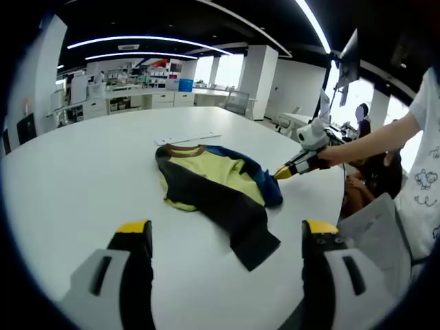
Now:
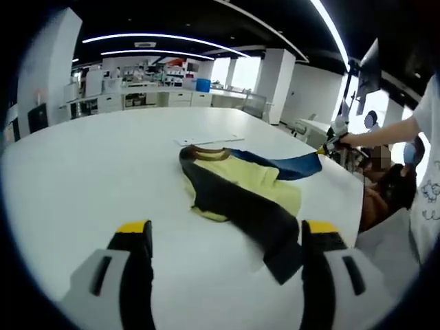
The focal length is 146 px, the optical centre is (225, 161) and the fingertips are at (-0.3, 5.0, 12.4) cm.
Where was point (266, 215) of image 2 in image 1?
[232, 204]
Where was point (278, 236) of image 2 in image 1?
[243, 223]
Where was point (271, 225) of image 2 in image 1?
[235, 212]
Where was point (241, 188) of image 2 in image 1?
[208, 180]
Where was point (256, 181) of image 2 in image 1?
[223, 173]
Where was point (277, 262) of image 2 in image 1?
[244, 249]
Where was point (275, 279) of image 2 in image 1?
[242, 265]
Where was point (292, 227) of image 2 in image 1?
[258, 215]
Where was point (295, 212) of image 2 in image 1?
[261, 200]
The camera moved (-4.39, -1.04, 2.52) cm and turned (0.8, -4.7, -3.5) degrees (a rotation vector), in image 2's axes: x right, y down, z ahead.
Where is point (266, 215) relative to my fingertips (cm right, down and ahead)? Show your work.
Match in image 1: (232, 204)
Lens distortion: too large to triangulate
Estimated depth ≈ 23.8 cm
Right of the camera ≈ 7.2 cm
Down from the camera ≈ 9.6 cm
Offset = (right, down, depth) - fingertips = (7.2, 9.6, 23.8) - (-0.3, 5.0, 12.4) = (7.5, 4.6, 11.4) cm
If I closed now, would that point be between the fingertips? no
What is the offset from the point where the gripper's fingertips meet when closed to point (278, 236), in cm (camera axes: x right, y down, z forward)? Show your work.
Match in image 1: (243, 223)
Lens distortion: too large to triangulate
Estimated depth ≈ 20.9 cm
Right of the camera ≈ 8.8 cm
Down from the camera ≈ 12.6 cm
Offset = (right, down, depth) - fingertips = (8.8, 12.6, 20.9) - (-0.3, 5.0, 12.4) = (9.1, 7.6, 8.5) cm
If I closed now, would that point be between the fingertips? no
